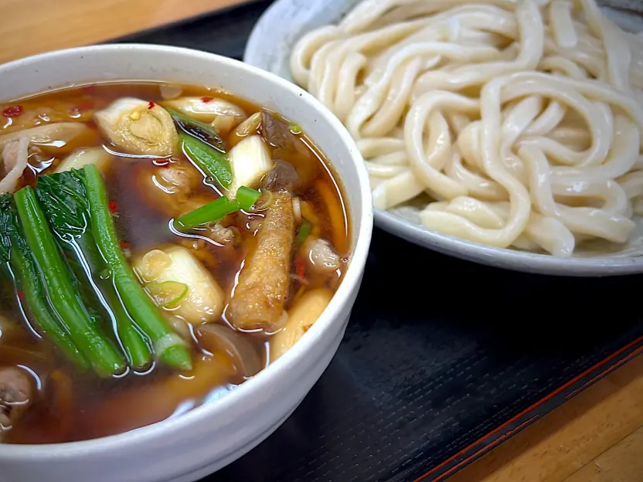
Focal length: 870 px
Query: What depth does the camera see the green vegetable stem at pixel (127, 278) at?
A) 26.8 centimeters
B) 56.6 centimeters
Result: A) 26.8 centimeters
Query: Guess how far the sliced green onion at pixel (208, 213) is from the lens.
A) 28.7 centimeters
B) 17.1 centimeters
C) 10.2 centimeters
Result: A) 28.7 centimeters
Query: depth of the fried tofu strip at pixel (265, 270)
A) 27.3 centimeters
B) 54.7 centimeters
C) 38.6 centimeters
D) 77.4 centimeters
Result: A) 27.3 centimeters
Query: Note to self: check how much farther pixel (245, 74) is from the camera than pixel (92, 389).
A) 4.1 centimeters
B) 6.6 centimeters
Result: B) 6.6 centimeters
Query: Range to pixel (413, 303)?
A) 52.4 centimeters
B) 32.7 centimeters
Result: B) 32.7 centimeters
